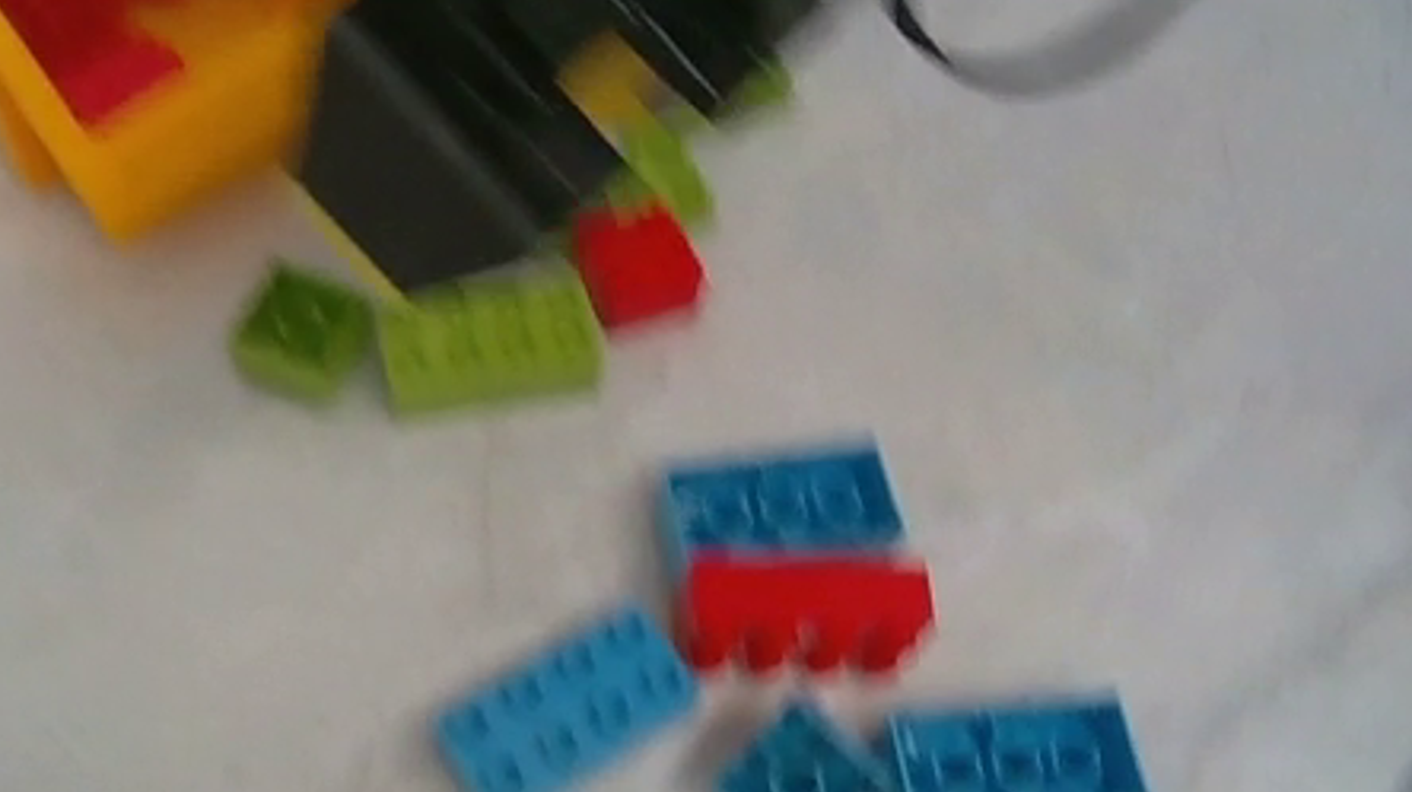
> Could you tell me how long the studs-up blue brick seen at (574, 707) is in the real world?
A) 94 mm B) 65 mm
B
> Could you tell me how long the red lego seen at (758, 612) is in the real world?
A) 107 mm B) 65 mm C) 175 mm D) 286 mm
B
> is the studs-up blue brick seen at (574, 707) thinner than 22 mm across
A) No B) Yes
A
